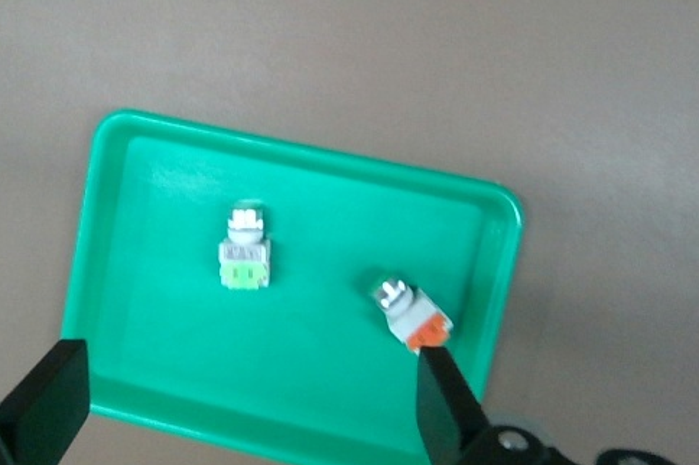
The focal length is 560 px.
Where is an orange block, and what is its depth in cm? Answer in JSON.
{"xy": [416, 314], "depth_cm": 42.3}
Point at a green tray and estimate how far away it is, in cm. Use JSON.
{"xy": [312, 377], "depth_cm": 46.4}
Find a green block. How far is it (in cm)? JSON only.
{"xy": [244, 251], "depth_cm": 43.1}
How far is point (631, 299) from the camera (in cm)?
43.6
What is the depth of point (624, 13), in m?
0.42
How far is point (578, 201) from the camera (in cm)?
43.4
